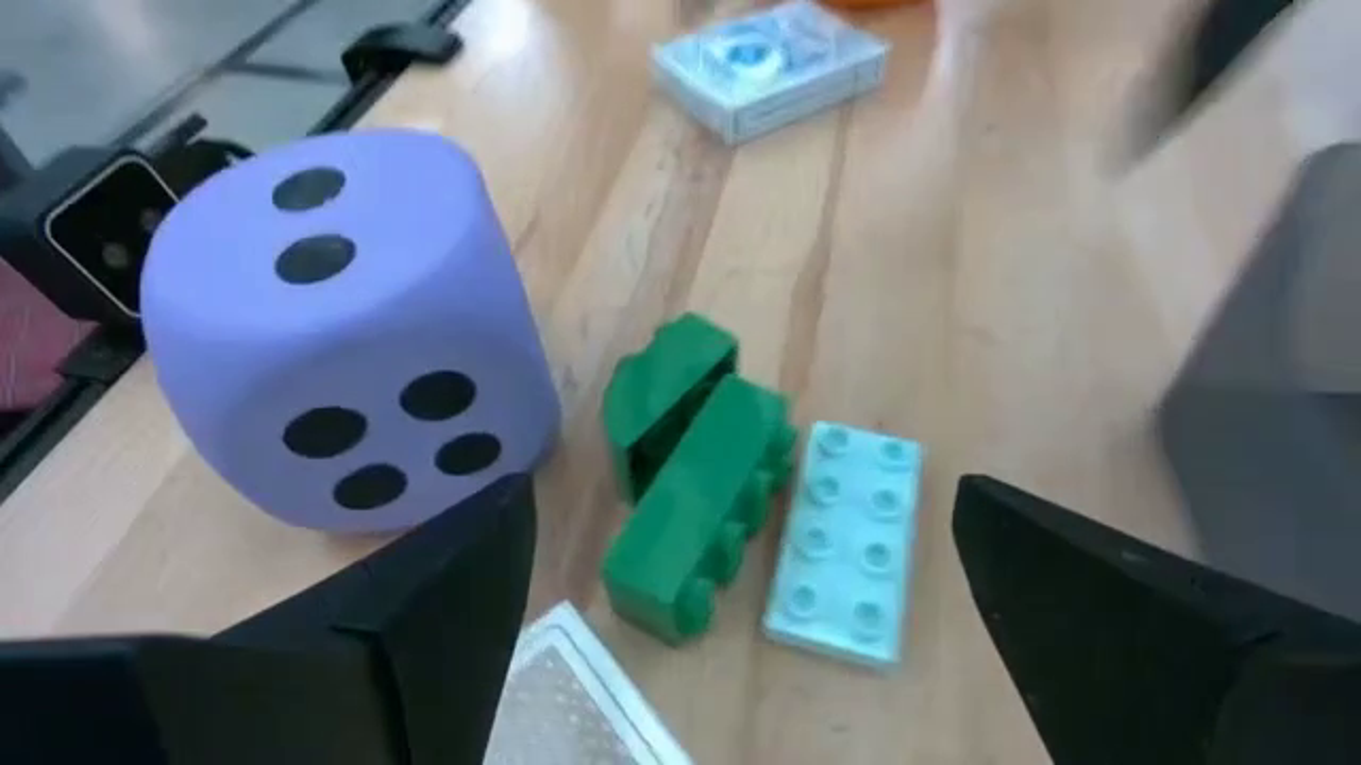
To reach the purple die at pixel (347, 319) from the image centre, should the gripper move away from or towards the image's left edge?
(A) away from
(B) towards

(B)

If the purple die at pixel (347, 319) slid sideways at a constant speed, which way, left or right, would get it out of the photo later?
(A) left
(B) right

(B)

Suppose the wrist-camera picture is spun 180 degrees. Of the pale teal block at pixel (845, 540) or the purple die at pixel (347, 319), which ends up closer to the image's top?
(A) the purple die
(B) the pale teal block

(B)

